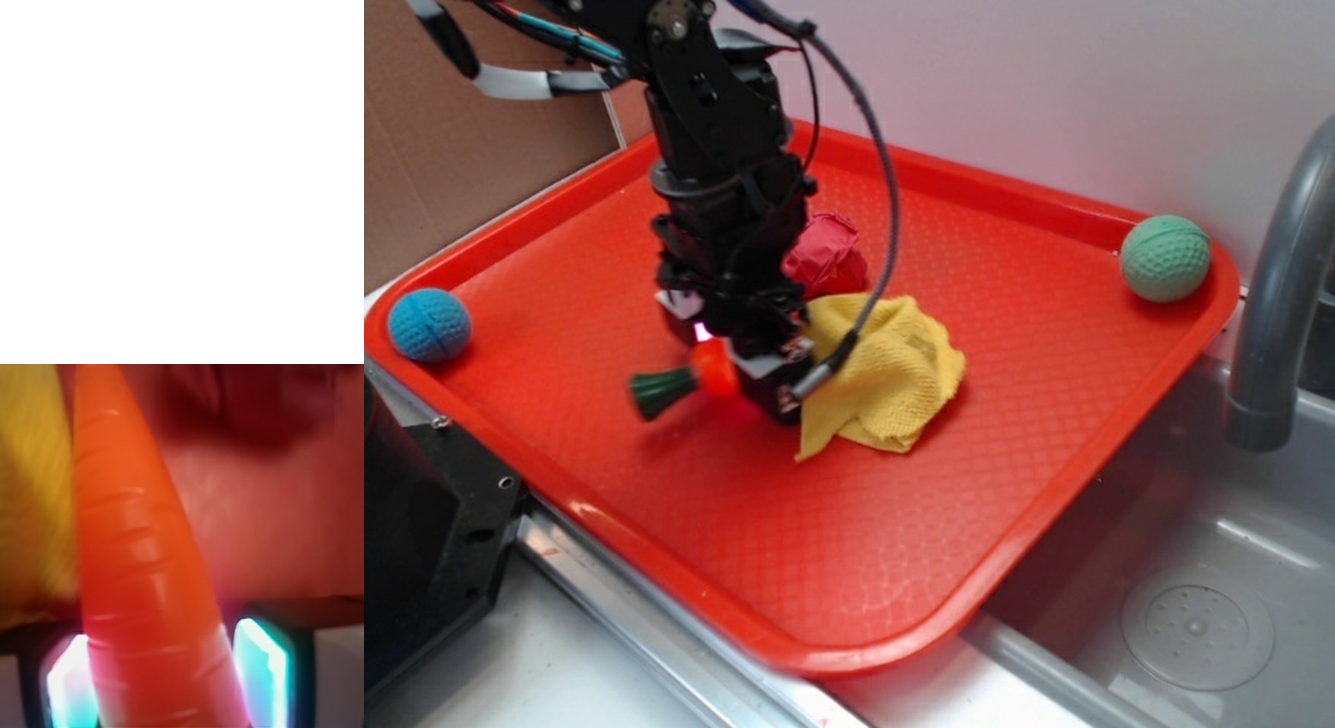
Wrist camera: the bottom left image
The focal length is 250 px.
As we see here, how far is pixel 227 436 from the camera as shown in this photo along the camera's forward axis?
0.071 meters

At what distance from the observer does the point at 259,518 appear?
0.073 metres

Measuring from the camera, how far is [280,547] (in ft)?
0.244

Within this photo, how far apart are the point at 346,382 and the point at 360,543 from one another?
5.2cm

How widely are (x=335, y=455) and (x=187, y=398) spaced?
4.8 centimetres

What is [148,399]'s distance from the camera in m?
0.068

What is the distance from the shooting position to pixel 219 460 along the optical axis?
71 millimetres

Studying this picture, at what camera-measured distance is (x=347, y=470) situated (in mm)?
77

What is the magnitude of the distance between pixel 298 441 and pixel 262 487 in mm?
18

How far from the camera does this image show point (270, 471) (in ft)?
0.241

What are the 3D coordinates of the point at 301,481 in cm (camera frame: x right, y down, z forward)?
(3.5, -1.9, 7.5)

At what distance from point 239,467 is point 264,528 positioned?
19mm

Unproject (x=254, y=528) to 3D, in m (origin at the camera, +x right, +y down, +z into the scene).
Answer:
(0.021, -0.005, 0.073)

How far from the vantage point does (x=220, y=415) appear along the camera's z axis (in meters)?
0.071

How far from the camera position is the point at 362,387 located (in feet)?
0.254

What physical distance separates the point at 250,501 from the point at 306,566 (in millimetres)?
26

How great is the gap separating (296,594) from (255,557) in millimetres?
17

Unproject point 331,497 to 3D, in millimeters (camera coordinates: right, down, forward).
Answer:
(45, -15, 77)
